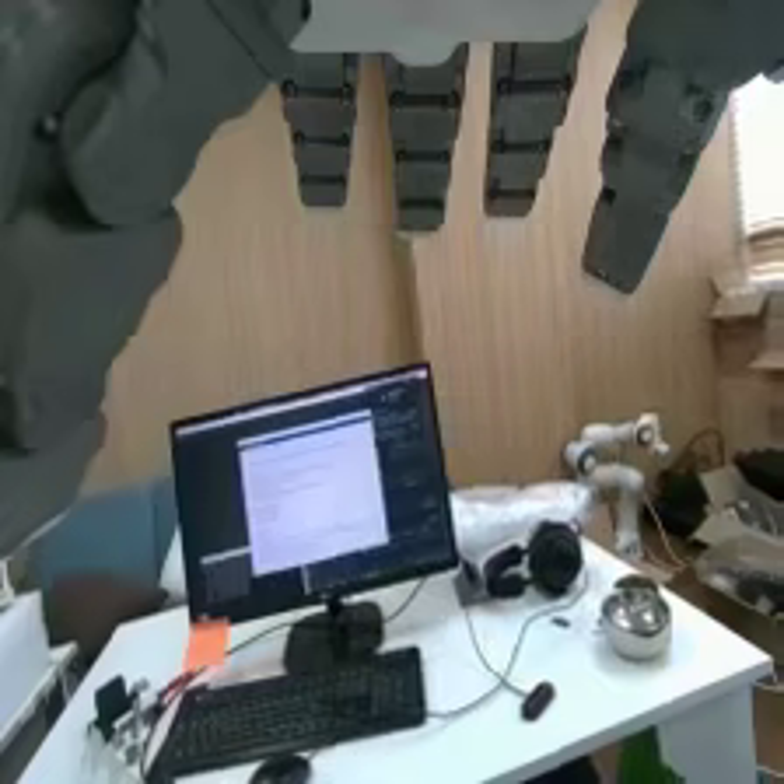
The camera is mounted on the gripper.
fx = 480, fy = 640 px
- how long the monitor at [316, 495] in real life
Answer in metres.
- about 0.539 m
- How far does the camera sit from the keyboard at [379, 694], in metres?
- about 0.805 m
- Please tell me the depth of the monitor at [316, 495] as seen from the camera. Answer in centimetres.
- about 97.8 cm
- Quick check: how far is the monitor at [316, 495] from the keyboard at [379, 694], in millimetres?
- about 314 mm
